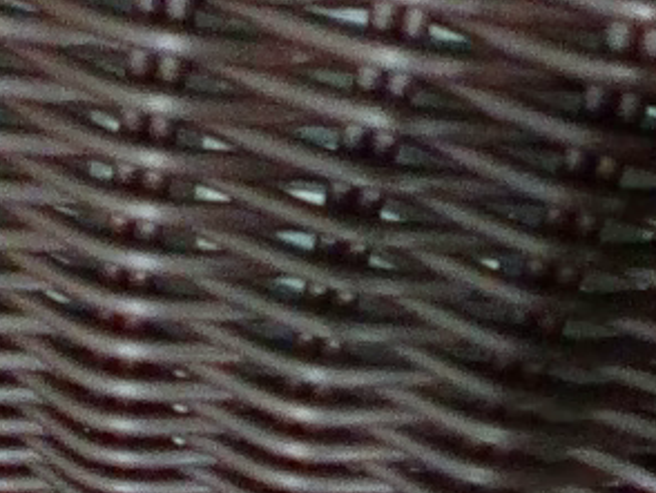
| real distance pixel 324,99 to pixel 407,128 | 0.8 centimetres |
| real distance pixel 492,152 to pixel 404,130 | 0.8 centimetres |
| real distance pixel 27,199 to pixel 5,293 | 1.2 centimetres |
